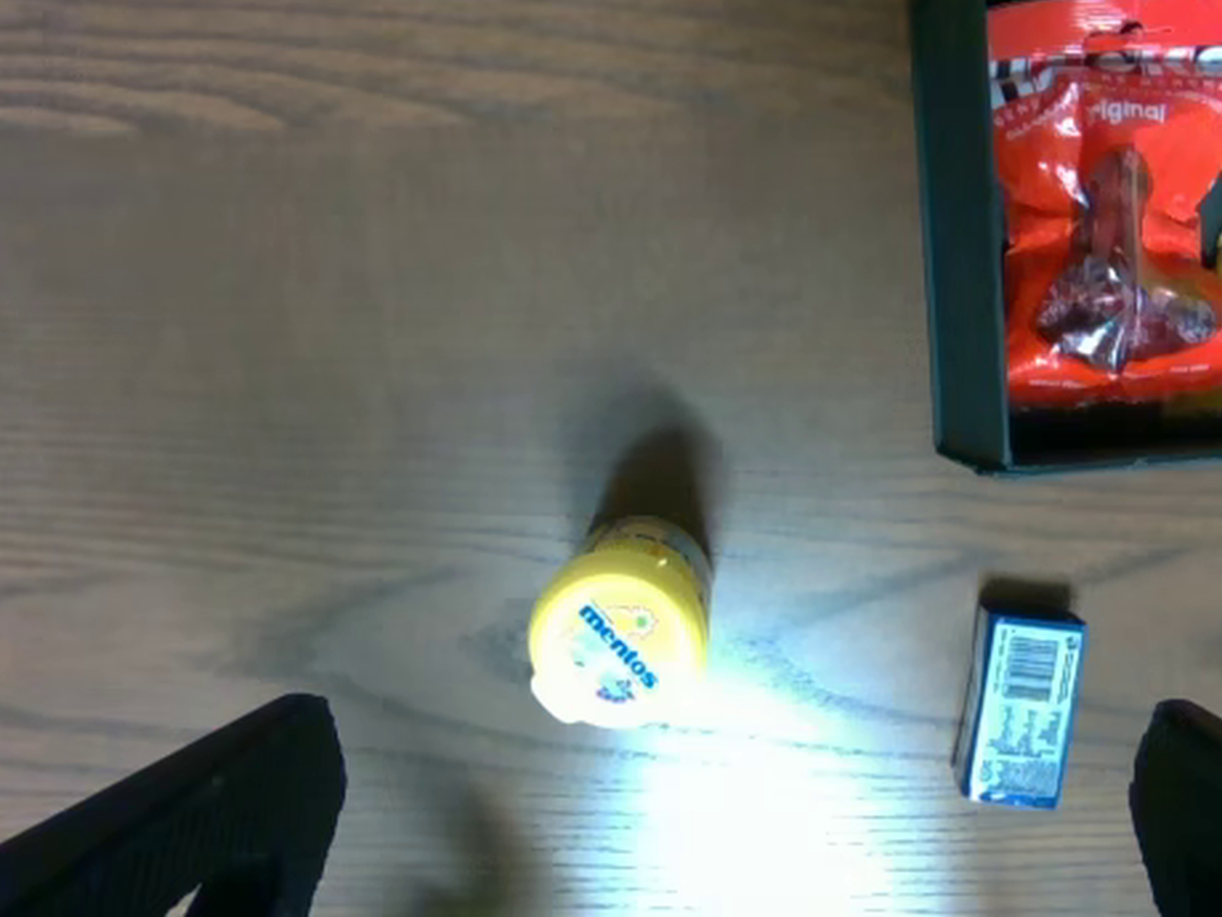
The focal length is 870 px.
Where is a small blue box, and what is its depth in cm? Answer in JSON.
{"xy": [1026, 665], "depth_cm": 33.7}
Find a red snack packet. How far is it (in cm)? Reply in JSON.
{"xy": [1138, 67], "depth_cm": 29.3}
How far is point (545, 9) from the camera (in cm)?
33.9
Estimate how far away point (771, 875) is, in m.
0.37
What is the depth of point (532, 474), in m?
0.35
